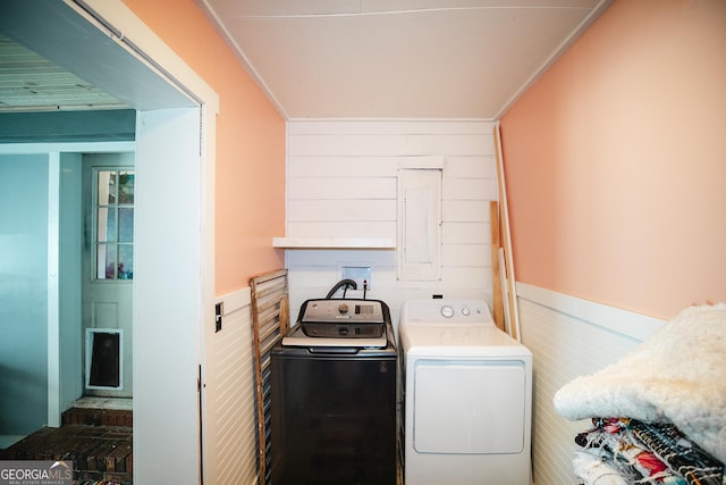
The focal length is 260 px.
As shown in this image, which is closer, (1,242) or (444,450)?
(444,450)

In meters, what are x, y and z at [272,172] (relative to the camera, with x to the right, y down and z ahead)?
(-0.61, -0.48, 1.76)

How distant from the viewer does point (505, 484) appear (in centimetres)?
134

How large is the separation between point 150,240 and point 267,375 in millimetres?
1043

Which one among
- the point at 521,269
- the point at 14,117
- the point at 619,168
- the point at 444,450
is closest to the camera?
the point at 619,168

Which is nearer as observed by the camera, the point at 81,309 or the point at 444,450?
the point at 444,450

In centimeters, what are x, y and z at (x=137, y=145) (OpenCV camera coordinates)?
(-88, -38, 101)

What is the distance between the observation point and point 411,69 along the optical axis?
143 cm

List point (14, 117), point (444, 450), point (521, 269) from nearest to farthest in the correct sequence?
point (444, 450) → point (521, 269) → point (14, 117)

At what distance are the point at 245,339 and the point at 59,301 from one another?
1.86 metres

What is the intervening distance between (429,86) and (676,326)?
1.54 meters

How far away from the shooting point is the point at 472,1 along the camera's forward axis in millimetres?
1022

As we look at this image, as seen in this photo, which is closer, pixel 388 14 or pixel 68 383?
pixel 388 14

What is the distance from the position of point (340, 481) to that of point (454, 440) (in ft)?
2.07

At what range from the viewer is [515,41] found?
1.23m

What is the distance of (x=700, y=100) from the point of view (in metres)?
0.73

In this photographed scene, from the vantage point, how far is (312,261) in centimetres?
204

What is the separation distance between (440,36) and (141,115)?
1318mm

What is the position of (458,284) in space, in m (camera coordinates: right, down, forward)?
(0.73, 0.32, 1.99)

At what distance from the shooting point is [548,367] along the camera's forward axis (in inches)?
54.3

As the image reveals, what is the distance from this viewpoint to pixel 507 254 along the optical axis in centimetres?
177

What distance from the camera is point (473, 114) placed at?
1.91 metres

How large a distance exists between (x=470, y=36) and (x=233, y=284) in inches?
63.5
